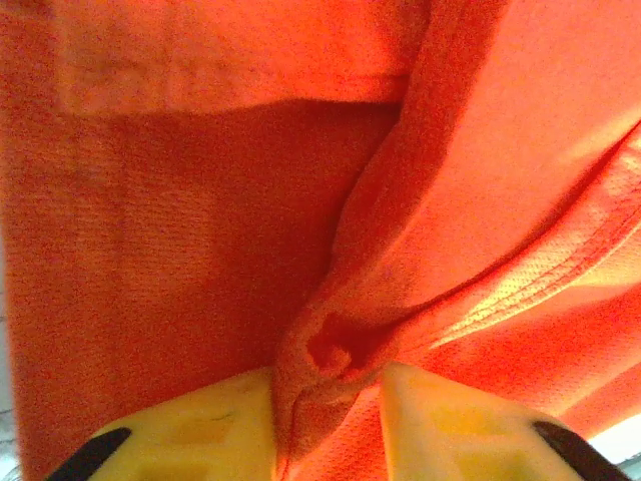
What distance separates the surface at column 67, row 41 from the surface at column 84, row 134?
1.5 cm.

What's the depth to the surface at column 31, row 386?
7.9 cm.

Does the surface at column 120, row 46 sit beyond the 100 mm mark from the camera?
No.

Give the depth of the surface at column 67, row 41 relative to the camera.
6.3 cm.

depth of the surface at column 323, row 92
8.0 cm.

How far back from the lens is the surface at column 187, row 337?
8.8 cm.

